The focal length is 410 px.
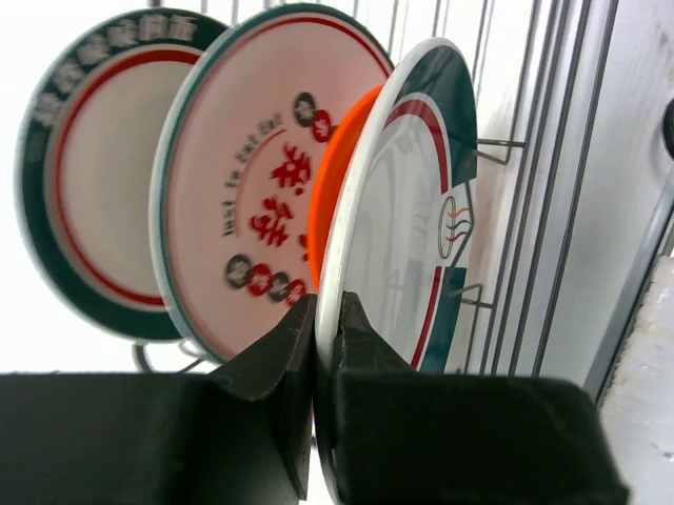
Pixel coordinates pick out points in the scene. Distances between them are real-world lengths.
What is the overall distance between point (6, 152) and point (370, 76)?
488 millimetres

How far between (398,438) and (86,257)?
232 millimetres

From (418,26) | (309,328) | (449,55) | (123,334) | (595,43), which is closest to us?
(309,328)

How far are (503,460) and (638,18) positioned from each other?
32.3cm

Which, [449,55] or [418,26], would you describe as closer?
[449,55]

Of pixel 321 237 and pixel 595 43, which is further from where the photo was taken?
pixel 595 43

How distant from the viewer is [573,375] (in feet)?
0.937

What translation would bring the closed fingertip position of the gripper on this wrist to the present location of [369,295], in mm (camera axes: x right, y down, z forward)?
(19, 0, 30)

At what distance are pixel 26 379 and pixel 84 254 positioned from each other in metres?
0.212

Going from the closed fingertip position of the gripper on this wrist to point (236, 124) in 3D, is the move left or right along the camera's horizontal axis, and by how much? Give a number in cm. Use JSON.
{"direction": "left", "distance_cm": 4.1}

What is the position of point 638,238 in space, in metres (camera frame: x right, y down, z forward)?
(0.193, -0.013, 0.263)

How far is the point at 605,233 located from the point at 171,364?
0.403m

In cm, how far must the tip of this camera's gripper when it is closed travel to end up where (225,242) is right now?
7.2

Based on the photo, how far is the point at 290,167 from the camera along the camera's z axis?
0.221 metres

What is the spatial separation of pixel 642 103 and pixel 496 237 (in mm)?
119

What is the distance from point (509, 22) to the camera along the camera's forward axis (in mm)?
276

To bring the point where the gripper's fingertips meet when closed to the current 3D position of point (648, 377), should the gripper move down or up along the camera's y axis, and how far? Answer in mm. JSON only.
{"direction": "down", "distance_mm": 61}

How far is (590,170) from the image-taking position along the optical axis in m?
0.269

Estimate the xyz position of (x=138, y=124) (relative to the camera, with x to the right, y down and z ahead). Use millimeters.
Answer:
(-113, -75, 230)

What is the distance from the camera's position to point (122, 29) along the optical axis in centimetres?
20.4

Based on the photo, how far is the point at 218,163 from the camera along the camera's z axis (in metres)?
0.183

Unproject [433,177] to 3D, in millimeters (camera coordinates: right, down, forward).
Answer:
(46, -40, 204)

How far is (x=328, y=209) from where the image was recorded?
7.29 inches

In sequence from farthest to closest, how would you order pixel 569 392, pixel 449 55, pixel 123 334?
pixel 123 334
pixel 449 55
pixel 569 392

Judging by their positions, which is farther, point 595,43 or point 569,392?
point 595,43

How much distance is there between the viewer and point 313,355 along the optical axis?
0.107m

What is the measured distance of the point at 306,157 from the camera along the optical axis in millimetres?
228
